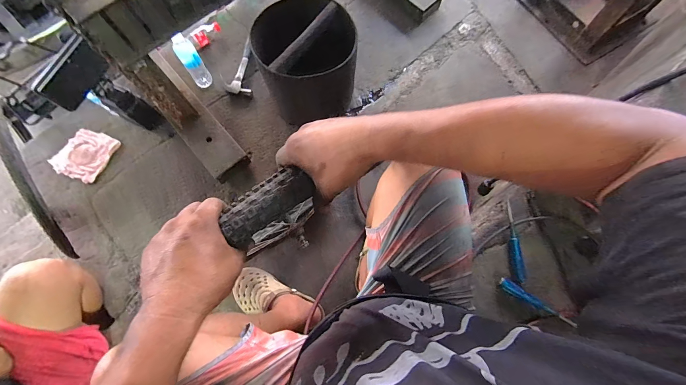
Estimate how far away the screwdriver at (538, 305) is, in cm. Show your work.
Edges: (500, 281), (575, 327)
Real size across the line of sight ~ 19.8 cm
Apparent size = sqrt((575 - 500)**2 + (327 - 281)**2) = 88 px
Focal length ~ 290 px
Distance from the camera = focal length * real size / apparent size = 290 * 19.8 / 88 = 65.2 cm
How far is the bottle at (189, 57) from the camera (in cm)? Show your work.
Edges: (174, 35), (209, 86)
Real size across the line of sight ~ 21.6 cm
Apparent size = sqrt((209 - 174)**2 + (86 - 35)**2) = 62 px
Distance from the camera = focal length * real size / apparent size = 290 * 21.6 / 62 = 101.0 cm
